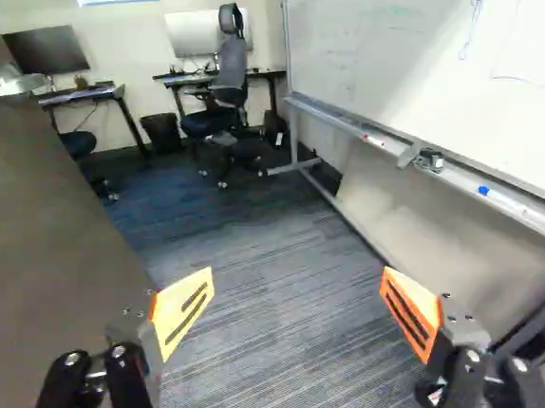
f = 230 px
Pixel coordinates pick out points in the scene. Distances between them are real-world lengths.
Q: Please determine how far apart point 179,92 and point 112,43 are.
A: 68.7 cm.
Q: From the viewpoint of this shot, is point 518,292 under 30 cm away?
A: Nope.
Q: Can you tell how far point 110,91 is from the camera?
A: 220.9 cm.
Q: Given point 386,329 and point 112,43, return the one farther from the camera.
A: Point 112,43.
Q: Measure how far point 308,308 and point 110,91 are from each other.
A: 249.1 cm.
Q: Looking at this photo, what's the depth of point 340,308?
A: 103.8 cm.
Q: Tell me if point 308,308 is beyond 190 cm from the camera.
A: Nope.
Q: What distance separates point 179,92 from the camera?
A: 277.6 cm.
